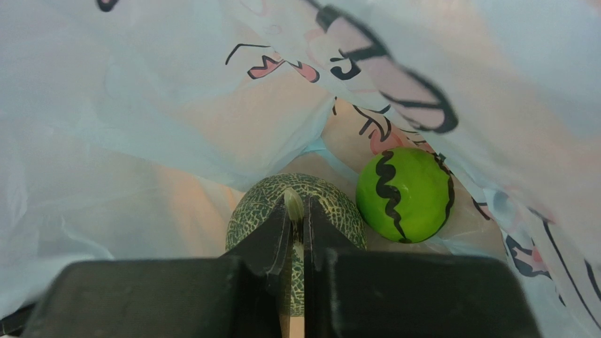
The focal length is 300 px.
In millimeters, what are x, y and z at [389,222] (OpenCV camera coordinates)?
(71, 41, 231)

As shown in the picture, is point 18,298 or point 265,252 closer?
point 265,252

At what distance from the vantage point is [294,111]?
23.5 centimetres

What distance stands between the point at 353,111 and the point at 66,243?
0.33m

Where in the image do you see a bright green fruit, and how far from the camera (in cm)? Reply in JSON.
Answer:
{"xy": [404, 195], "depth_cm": 22.7}

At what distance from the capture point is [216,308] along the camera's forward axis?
0.03 m

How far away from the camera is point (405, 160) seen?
9.30 inches

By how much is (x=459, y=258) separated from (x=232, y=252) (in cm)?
6.0

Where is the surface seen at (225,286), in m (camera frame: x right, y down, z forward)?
(-0.008, 0.013, 0.034)

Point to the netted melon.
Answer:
(319, 188)

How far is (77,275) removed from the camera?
0.110 feet

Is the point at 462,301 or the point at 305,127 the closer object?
the point at 462,301

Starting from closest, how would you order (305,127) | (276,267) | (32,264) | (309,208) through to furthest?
(276,267)
(309,208)
(305,127)
(32,264)

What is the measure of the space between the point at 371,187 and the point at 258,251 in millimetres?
174

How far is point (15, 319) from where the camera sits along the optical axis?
261 millimetres

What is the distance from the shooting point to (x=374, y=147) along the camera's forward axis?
0.32 meters

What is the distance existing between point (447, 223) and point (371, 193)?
87 millimetres

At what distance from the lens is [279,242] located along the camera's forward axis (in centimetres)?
8.8

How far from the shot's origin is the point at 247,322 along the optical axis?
0.145 ft
